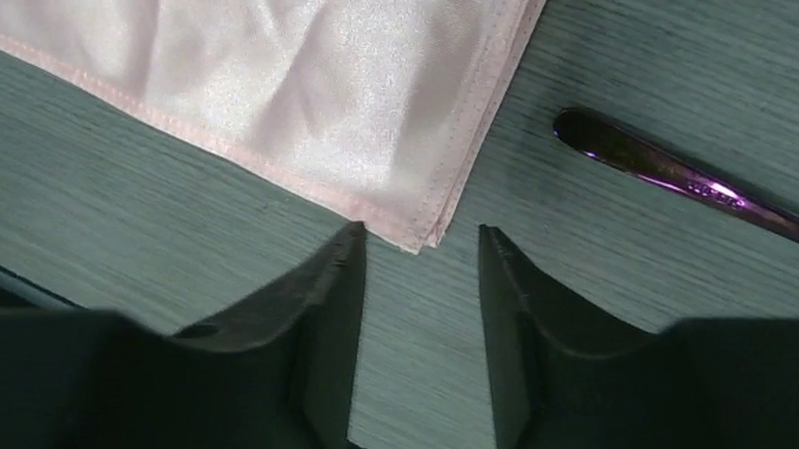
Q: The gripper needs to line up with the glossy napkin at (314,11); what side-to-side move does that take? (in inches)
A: Left 1.2 inches.
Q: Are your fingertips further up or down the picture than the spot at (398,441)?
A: Up.
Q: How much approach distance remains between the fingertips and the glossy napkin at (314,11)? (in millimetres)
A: 52 millimetres.
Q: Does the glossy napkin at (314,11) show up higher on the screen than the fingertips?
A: Yes.
